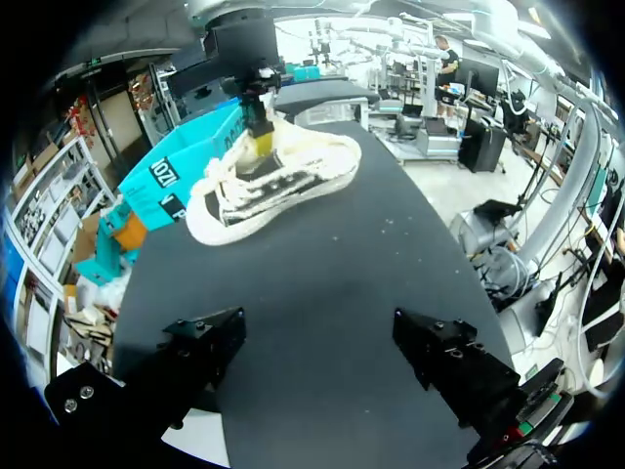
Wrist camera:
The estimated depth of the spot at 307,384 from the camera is 7.7 inches.
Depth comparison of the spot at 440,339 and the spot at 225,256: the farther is the spot at 225,256.
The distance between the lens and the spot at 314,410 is 6.8 inches.
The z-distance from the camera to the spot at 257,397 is 7.3 inches.
